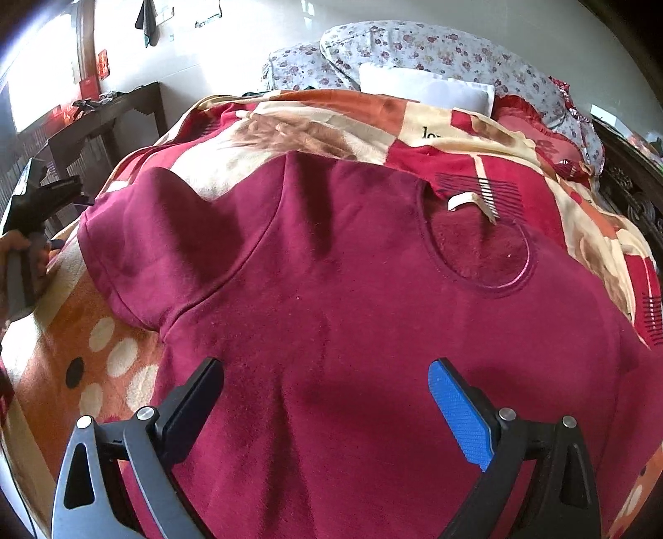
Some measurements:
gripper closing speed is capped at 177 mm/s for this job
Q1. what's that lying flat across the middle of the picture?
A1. a maroon top

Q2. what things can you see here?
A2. a maroon top, patterned blanket, pillows, gripper jaws

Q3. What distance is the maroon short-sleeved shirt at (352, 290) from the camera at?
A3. The maroon short-sleeved shirt at (352, 290) sits about 0.155 m away.

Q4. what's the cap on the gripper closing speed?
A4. 177 mm/s

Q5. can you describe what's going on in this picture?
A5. a maroon top is spread out on a bed with a colorful patterned blanket, with dark gripper jaws in front and part of a hand holding a dark device off to one side.

